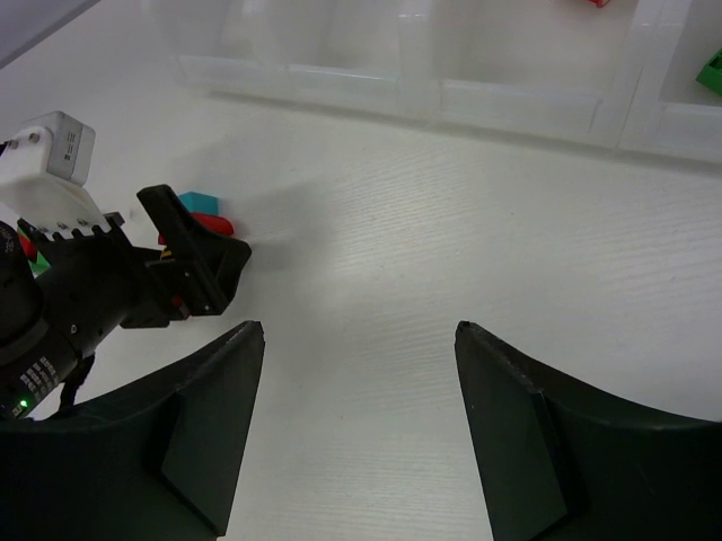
Prompt: The tray near x=519, y=107: less than 10 cm from camera? (yes/no)
Response: No

Prompt: What is the distance between the camera and the spot at x=260, y=234? Round it.
Response: 39 cm

Prompt: distance from the spot at x=53, y=203 to the tray near x=519, y=107? Round it.
Response: 28 cm

Prompt: How far does the spot at x=53, y=203 lie from the point of view of this shot? Round it.
Response: 26 cm

Prompt: For this image, determine the depth of the spot at x=264, y=319. Round it.
Response: 38 cm

Prompt: From where this photo was taken, how far away is the spot at x=406, y=244? Round it.
Response: 33 cm

